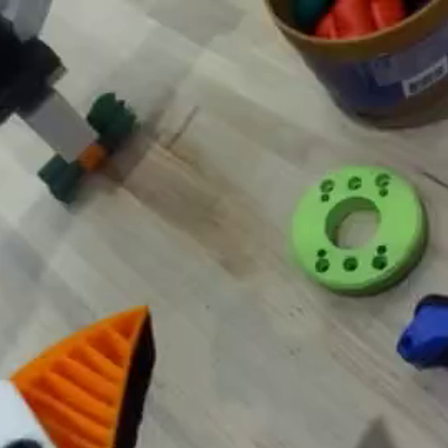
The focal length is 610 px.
Prompt: For a two-finger grasp, how wide is the green disc at (357, 271)? Spell it out.
Response: nine centimetres

Prompt: What's the range from the camera to the bucket? Spell it out.
Response: thirty-seven centimetres

